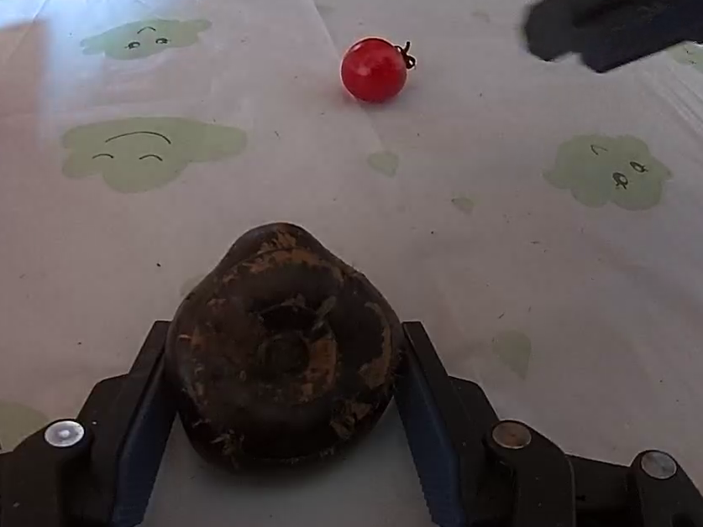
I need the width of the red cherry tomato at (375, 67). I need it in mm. 26 mm or so.
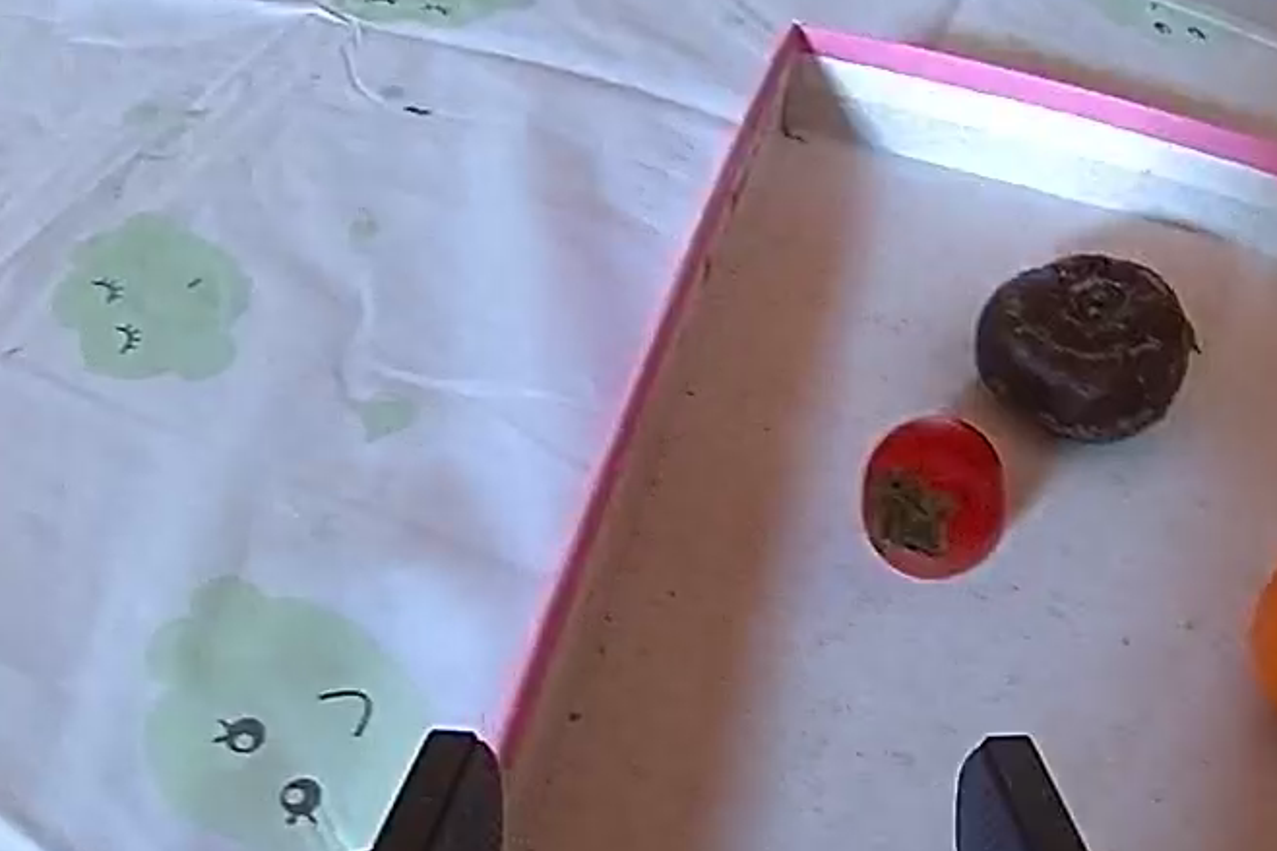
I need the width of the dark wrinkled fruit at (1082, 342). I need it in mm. 41 mm or so.
